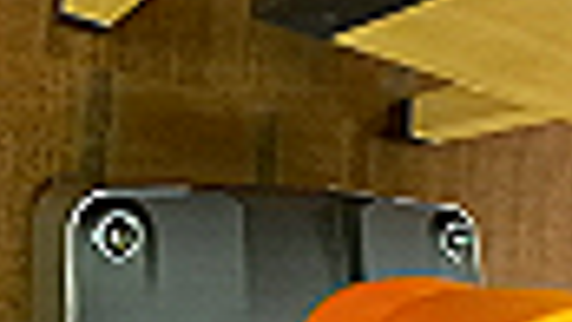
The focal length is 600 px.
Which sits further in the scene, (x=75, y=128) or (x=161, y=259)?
(x=75, y=128)

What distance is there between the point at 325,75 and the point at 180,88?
0.313 metres

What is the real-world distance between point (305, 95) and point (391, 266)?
432 mm

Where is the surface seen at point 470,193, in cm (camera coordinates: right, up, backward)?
(40.8, -7.7, -140.3)

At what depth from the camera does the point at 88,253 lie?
0.657 m

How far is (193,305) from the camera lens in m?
0.712

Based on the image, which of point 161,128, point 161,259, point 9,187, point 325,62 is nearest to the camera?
point 161,259

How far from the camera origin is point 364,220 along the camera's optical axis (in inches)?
34.31

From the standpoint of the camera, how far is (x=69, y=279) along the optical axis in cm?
64.0

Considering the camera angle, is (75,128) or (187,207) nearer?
(187,207)

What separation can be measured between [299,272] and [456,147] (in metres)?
0.705

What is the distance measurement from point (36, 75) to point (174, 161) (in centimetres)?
26.7

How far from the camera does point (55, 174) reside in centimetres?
91.8

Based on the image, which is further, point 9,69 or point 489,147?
point 489,147

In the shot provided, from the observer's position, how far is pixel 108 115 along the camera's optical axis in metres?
0.973

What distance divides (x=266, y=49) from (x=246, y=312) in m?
0.565

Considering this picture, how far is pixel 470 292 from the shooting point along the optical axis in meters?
0.144

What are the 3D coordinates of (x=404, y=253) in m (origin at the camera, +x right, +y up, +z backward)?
(0.172, -0.137, -0.901)

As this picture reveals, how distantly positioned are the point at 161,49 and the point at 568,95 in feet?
2.432

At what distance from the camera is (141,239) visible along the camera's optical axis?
68.0 cm

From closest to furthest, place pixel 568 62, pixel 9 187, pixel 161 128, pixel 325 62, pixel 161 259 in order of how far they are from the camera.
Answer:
pixel 568 62
pixel 161 259
pixel 9 187
pixel 161 128
pixel 325 62

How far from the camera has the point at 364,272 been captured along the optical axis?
85.3cm

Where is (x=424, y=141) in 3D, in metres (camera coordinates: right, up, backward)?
(0.292, 0.040, -1.342)
